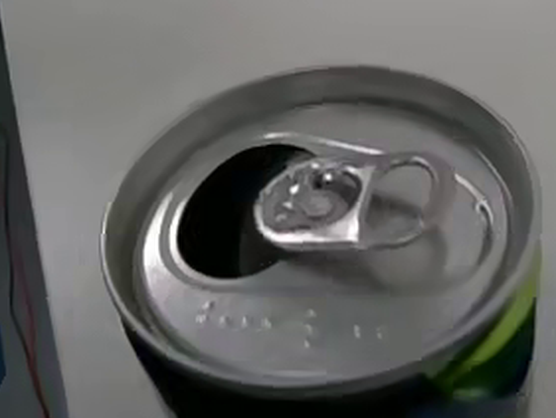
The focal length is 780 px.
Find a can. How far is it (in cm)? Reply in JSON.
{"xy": [343, 319], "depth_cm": 8.3}
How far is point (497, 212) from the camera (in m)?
0.089
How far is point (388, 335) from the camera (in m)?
0.080
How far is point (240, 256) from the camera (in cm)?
9.5
